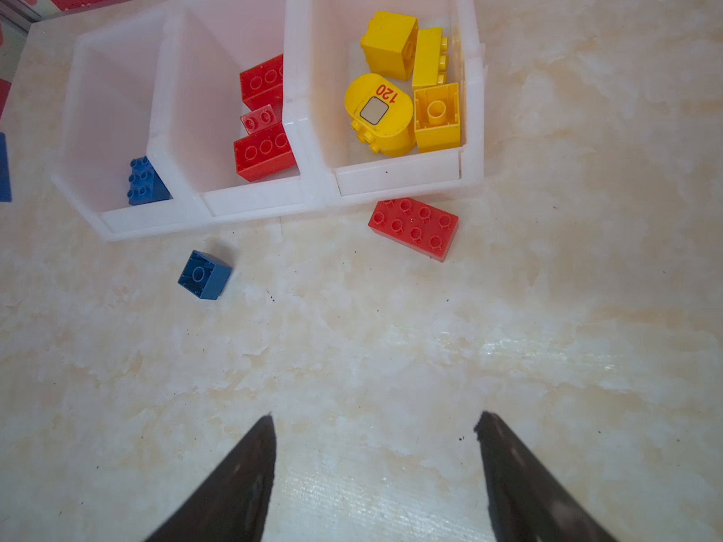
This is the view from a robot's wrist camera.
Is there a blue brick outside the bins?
Yes, a blue brick is lying on the surface in front of the bins.
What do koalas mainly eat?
Eucalyptus leaves
Where along the depth axis is pixel x=567, y=88, counting from the camera in cm? No need to be exact.
23
If you stretched a string from pixel x=567, y=88 straight to the red oblong lego at x=413, y=228, how long would it be in cm? No need to be exact.
16
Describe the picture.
Toy bricks are sorted by color into white bins on a pale mottled surface, with a red one and a blue one lying outside, and two dark gripper fingers at the bottom.
nearer the camera? the loose blue lego at x=204, y=274 or the red oblong lego at x=413, y=228
red oblong lego
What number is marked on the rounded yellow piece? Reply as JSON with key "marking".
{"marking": "120"}
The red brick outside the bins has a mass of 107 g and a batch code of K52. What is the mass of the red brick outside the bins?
The red brick outside the bins has a mass of 107 g.
Check: pixel x=407, y=429 nearer than 10 cm to camera? (yes/no)
No
